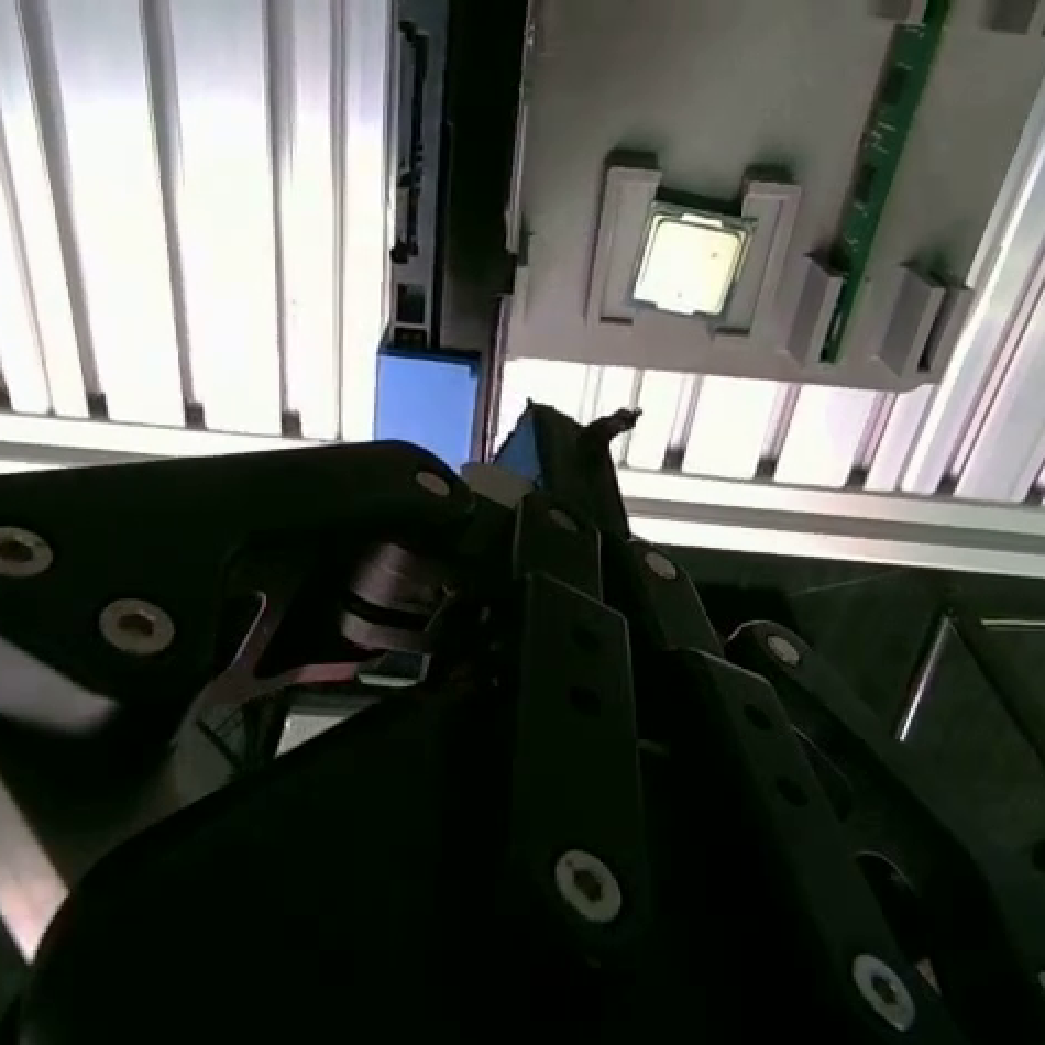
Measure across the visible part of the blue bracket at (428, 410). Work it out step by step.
Real size ≈ 2.0 cm
Endpoints: (376, 405), (474, 416)
Apparent size = √((474 − 376)² + (416 − 405)²) = 99 px
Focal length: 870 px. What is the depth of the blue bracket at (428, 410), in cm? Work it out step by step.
Distance from the camera = focal length × real size ÷ apparent size = 870 × 2.0 ÷ 99 = 17.6 cm
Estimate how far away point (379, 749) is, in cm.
7.8
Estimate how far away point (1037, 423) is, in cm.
34.9
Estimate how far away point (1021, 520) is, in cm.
37.4
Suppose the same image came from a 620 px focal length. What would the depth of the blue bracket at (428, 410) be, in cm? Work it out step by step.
Distance from the camera = focal length × real size ÷ apparent size = 620 × 2.0 ÷ 99 = 12.5 cm
